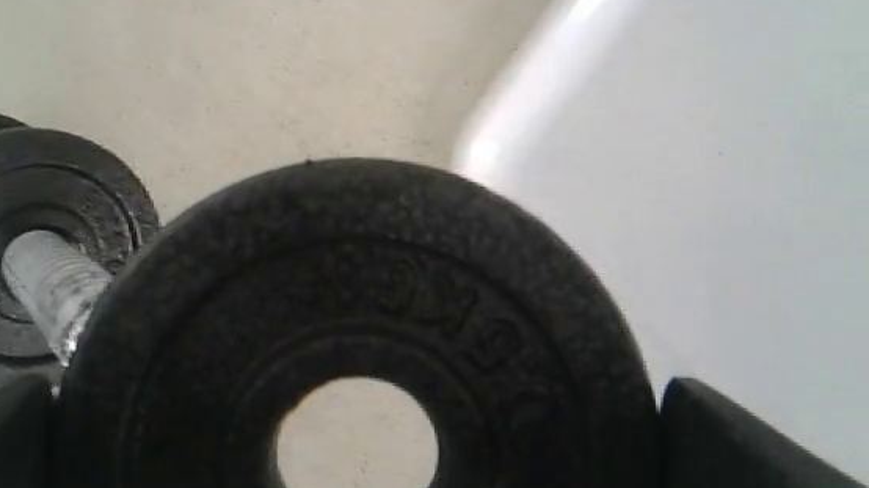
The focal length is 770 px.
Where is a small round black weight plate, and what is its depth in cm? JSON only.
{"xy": [316, 273], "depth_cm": 9.4}
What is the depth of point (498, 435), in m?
0.095
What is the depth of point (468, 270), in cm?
9.4
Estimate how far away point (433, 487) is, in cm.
8.4
